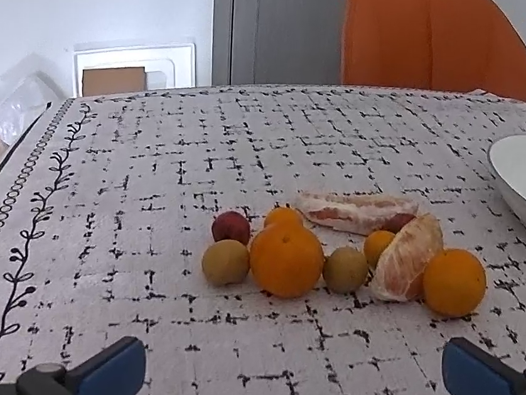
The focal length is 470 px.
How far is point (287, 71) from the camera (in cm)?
174.7
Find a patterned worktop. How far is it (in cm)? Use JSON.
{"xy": [363, 377], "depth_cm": 21.4}
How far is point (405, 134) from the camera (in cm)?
46.4
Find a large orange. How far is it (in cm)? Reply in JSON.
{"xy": [287, 260], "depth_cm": 24.4}
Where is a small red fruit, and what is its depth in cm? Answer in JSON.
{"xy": [231, 227], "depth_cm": 28.1}
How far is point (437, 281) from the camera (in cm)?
24.2
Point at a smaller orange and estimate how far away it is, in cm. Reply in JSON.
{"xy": [454, 282], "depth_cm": 23.9}
